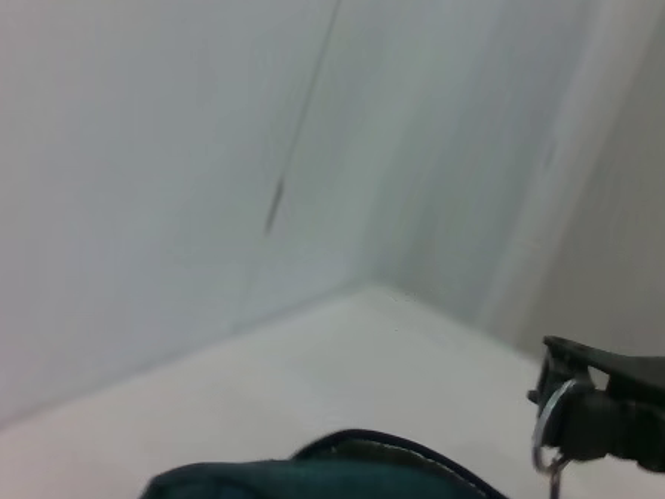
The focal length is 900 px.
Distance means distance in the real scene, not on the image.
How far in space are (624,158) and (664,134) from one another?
7.1 cm

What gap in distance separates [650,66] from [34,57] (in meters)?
1.207

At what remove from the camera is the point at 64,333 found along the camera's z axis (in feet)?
1.842

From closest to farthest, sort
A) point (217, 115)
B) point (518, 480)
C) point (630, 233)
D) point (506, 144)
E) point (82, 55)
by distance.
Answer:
point (82, 55), point (217, 115), point (518, 480), point (506, 144), point (630, 233)

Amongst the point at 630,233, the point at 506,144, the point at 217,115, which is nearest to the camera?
the point at 217,115

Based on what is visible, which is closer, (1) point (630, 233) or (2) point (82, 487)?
(2) point (82, 487)

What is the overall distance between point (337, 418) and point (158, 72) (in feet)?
1.070

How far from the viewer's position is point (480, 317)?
4.370 ft

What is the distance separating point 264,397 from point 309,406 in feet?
0.120

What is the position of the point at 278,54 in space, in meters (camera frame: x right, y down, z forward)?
(-0.037, -0.135, 0.620)

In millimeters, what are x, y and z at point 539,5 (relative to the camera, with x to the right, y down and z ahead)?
(229, -271, 995)

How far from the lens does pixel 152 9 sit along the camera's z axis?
501mm

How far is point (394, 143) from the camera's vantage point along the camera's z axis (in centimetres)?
84.0

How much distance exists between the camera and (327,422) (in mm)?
713

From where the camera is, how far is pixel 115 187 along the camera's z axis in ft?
1.771

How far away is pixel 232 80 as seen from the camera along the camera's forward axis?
589 millimetres

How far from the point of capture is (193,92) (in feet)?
1.845

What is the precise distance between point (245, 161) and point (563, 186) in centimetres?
86.7

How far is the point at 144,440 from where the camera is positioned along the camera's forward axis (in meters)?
0.616

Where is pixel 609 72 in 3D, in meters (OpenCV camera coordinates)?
(0.415, -0.266, 1.350)

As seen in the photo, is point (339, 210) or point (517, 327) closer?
point (339, 210)

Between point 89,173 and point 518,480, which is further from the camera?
point 518,480

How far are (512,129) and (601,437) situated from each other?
0.677 metres
